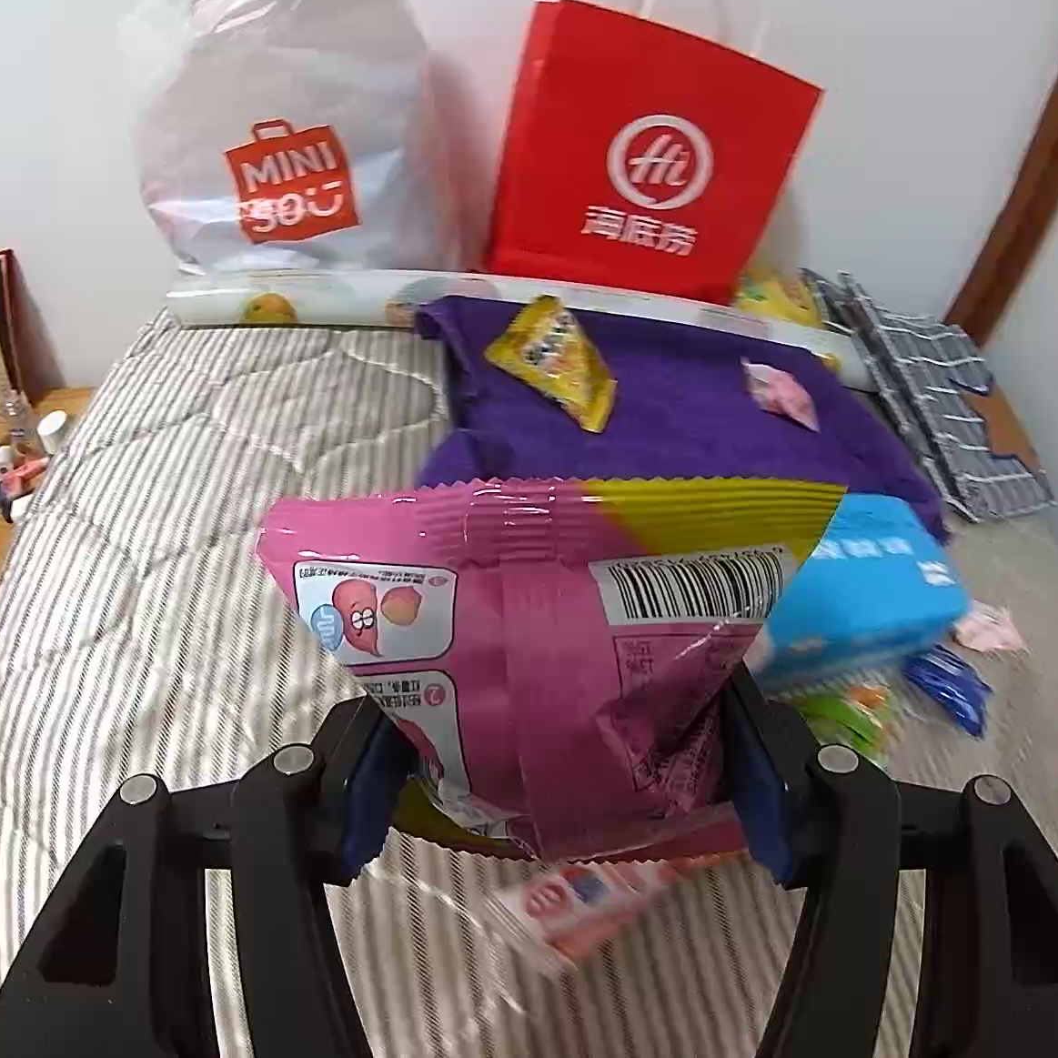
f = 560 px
Which way, leftward or rightward in the camera's view, must the blue package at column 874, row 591 be slid to knock into the yellow snack packet at column 546, row 349? Format: JSON
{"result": "leftward"}
Suppose a toy car drives from the blue package straight to the photo's right side. Does it have to cross the middle of the photo? Format: JSON
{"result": "no"}
Scrolling through this picture from its lower end, which of the yellow snack packet at column 546, row 349 or the blue package do you come across first? Format: JSON
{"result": "the blue package"}
